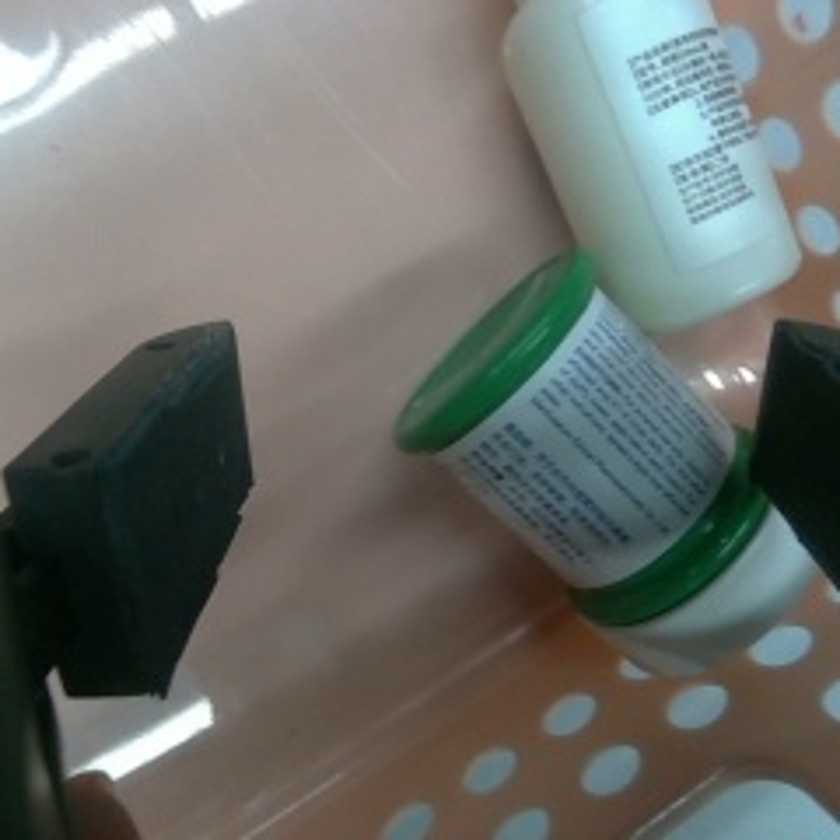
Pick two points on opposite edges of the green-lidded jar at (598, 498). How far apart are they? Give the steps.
Actual size ≈ 3.1 cm
Endpoints: (543, 554), (699, 398)
Size in pixels = √((699 - 543)² + (554 - 398)²) = 221 px
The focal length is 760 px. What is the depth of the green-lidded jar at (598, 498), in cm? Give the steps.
Distance from the camera = focal length · actual size / size in pixels = 760 · 3.1 / 221 = 10.7 cm
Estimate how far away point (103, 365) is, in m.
0.120
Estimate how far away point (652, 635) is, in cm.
10.7
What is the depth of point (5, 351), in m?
0.116
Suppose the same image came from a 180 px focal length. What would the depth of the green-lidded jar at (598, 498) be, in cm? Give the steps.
Distance from the camera = focal length · actual size / size in pixels = 180 · 3.1 / 221 = 2.5 cm
